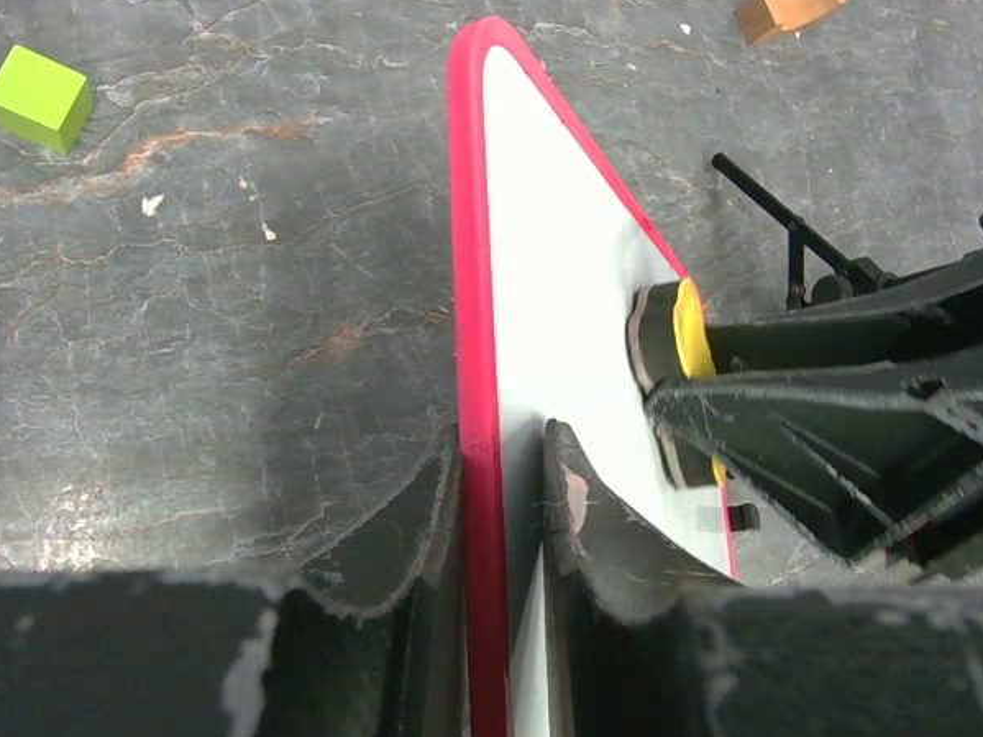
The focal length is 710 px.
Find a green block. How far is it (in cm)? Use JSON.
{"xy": [36, 94], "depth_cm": 25.9}
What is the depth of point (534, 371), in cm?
14.4
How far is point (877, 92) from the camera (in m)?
0.504
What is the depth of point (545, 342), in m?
0.151
